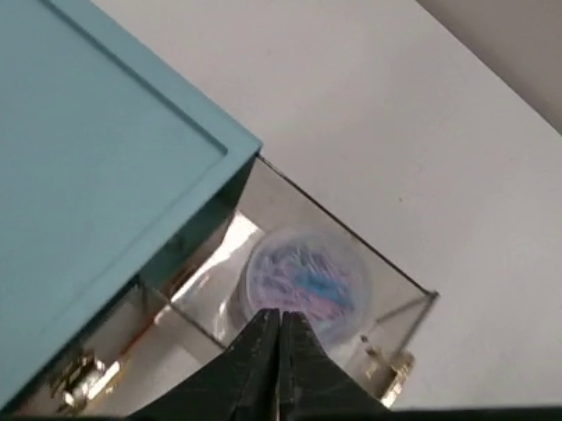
- Report the depth value at the teal box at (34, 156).
- ~21 cm
- The teal box sits on which side of the fingers, left or right?
- Left
